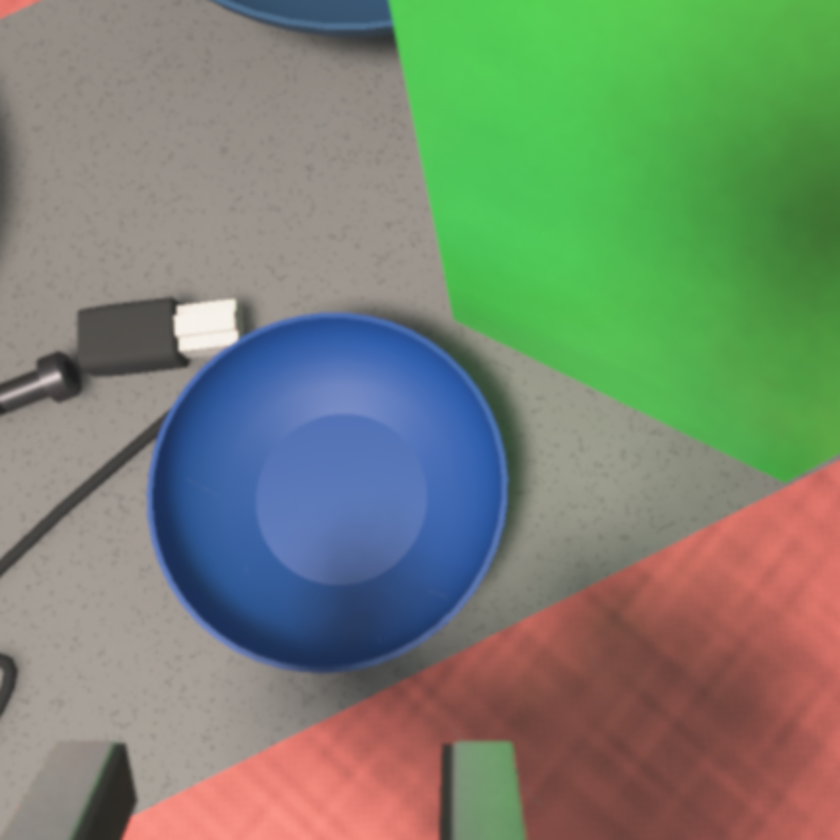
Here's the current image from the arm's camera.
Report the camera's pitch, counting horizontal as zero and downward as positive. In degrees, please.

77

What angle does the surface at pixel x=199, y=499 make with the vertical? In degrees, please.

53

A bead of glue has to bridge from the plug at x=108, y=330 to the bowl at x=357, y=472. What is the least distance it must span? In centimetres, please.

0.7

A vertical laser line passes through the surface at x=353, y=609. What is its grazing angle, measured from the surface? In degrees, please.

65

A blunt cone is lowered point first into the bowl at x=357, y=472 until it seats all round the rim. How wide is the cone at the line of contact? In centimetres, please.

8.0

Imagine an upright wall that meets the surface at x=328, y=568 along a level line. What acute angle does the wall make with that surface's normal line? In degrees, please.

0

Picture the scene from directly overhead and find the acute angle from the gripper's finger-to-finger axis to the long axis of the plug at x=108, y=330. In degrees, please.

6

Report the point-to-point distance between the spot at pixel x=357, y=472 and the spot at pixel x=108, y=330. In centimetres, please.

7.1

